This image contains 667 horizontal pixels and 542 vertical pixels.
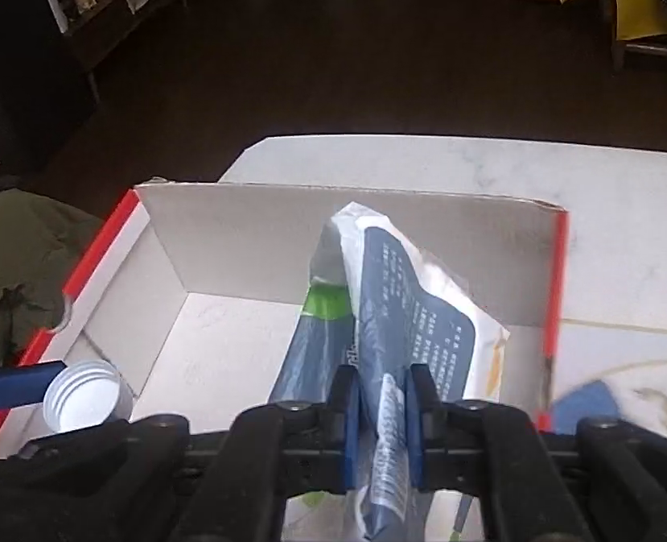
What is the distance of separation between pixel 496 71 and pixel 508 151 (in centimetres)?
153.0

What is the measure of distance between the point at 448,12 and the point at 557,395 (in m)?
2.21

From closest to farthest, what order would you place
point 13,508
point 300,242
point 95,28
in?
1. point 13,508
2. point 300,242
3. point 95,28

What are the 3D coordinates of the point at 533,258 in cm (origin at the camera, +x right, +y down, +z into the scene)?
(11.2, -0.7, 32.4)

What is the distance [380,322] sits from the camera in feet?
0.46

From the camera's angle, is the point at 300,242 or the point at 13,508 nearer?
the point at 13,508

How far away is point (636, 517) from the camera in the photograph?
0.06 m

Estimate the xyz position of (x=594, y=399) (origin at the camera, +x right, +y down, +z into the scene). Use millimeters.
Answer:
(154, 78, 329)

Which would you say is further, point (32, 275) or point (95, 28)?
point (95, 28)

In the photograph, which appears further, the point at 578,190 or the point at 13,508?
the point at 578,190

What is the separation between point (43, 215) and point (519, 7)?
2105 mm

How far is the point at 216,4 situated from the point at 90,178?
135.0cm

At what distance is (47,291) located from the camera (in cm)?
62.0

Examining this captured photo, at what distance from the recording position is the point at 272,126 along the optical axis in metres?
1.91

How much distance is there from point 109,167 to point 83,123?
0.41 metres

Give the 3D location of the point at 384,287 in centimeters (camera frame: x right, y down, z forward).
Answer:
(1.2, 0.4, 14.5)

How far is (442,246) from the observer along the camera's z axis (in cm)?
34.2

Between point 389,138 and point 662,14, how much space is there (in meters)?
1.46

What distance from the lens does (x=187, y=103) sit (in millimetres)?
2148

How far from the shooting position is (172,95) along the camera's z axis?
7.252ft

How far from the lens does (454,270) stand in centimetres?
35.4

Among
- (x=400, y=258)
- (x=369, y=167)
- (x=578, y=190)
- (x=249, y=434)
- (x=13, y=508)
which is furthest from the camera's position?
(x=369, y=167)

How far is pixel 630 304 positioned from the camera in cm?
36.5
